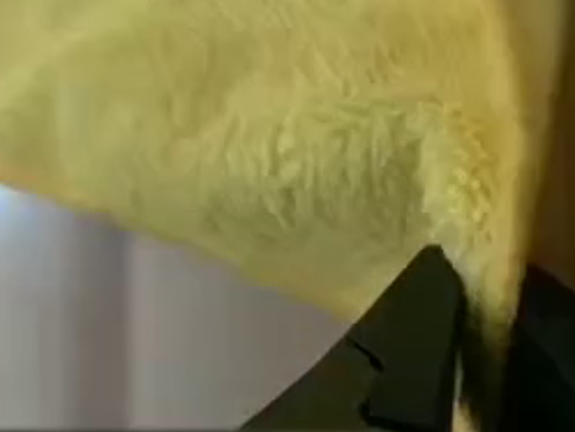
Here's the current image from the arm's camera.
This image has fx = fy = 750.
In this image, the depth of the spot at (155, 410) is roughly 5.9 inches.
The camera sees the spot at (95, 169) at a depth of 6.1 inches.
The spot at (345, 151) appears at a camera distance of 4.8 inches.
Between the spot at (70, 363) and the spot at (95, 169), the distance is 1.6 inches.
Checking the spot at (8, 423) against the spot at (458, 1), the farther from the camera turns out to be the spot at (8, 423).
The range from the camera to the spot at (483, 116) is 4.3 inches.
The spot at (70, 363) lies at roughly 6.4 inches from the camera.
